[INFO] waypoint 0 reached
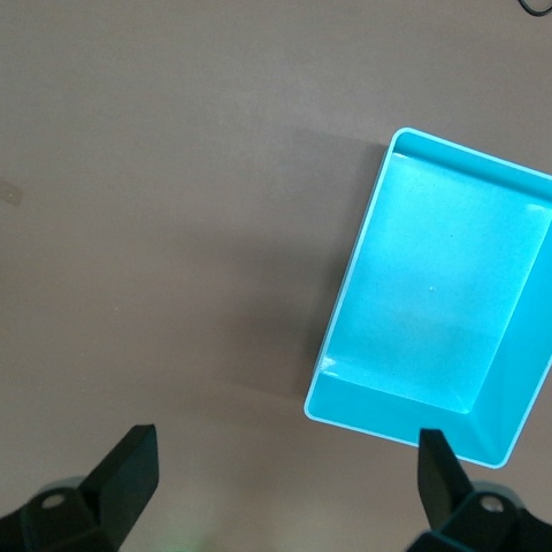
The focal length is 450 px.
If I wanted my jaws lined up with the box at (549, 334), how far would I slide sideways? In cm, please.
27 cm to the right

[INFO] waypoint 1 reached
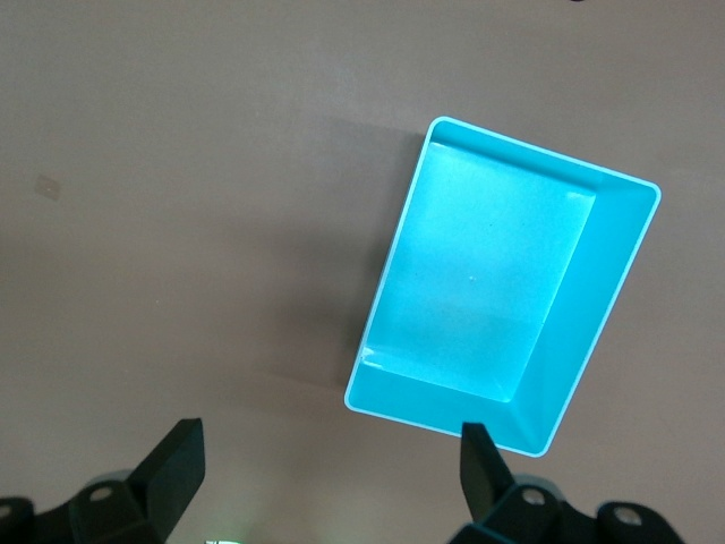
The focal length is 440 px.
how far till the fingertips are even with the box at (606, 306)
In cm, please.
about 30 cm

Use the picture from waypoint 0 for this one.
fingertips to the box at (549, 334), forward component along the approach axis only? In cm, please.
about 33 cm

